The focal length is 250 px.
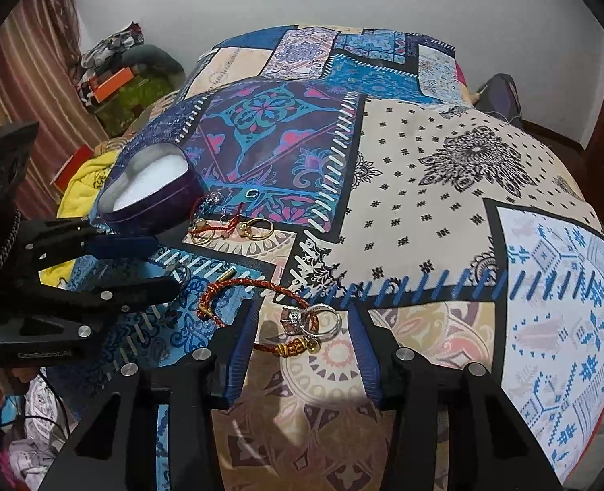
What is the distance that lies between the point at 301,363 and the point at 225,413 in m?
0.048

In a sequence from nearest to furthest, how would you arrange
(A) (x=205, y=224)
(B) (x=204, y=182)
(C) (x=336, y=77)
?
(A) (x=205, y=224) → (B) (x=204, y=182) → (C) (x=336, y=77)

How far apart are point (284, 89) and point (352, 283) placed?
258 mm

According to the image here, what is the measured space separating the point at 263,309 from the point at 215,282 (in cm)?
3.5

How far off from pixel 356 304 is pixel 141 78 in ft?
6.165

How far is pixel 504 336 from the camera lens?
2.97 inches

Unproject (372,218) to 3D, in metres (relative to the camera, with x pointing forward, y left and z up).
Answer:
(0.167, -0.049, 0.019)

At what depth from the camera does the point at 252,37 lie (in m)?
0.566

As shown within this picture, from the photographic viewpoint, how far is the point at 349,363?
110 millimetres

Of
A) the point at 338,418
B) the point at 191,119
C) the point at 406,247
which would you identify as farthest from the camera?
the point at 191,119

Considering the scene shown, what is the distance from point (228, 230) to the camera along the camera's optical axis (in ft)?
0.591

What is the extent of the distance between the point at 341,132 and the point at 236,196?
114mm

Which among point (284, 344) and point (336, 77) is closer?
point (284, 344)

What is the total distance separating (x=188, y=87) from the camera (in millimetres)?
505

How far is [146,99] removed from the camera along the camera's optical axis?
1.224 metres

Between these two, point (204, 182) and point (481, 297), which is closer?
point (481, 297)

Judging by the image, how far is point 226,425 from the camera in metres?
0.093

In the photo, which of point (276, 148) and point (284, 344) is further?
point (276, 148)

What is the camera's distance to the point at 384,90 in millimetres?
428

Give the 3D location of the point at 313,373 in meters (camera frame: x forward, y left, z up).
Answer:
(0.110, -0.006, -0.063)

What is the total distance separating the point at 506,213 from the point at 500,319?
0.057 m

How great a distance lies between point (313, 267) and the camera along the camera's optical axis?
0.159 meters

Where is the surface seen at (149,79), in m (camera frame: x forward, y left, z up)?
(1.181, 1.043, 1.146)
